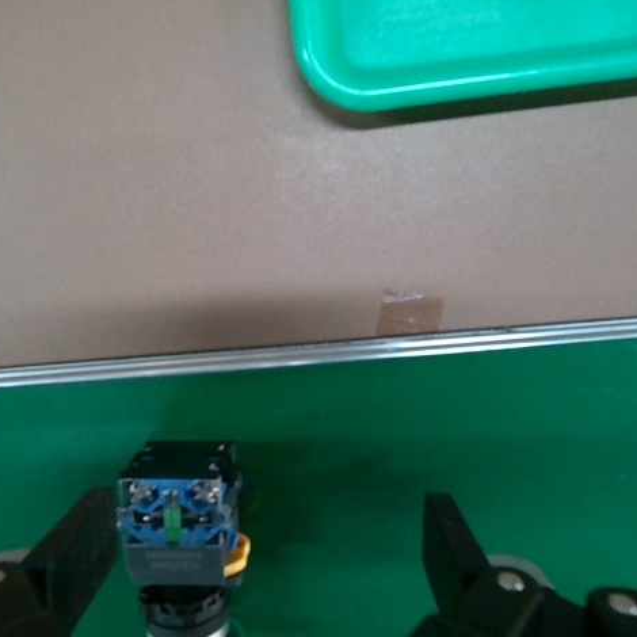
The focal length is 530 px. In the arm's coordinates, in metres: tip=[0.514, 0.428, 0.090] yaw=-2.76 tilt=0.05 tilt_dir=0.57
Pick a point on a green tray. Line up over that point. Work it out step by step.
Green tray: at (377, 48)
Going straight down, the gripper lands at: (283, 468)
Error right in the image: about 0.038 m
Error up in the image: about 0.168 m
Image right, in the arm's axes = (cos(yaw), sin(yaw)) = (cos(-2.76), sin(-2.76)) = (-0.928, -0.372)
Image up, in the arm's axes = (-sin(yaw), cos(yaw)) = (0.372, -0.928)
Move = error right * image right + error up * image up = 0.038 * (-0.928, -0.372) + 0.168 * (0.372, -0.928) = (0.027, -0.170) m
Goal = tip + move = (0.514, 0.428) + (0.027, -0.170) = (0.541, 0.258) m
Distance to move = sqrt(0.027^2 + (-0.170)^2) = 0.172 m
Lined up to begin with (within 0.02 m)? 0.172 >= 0.02, so no
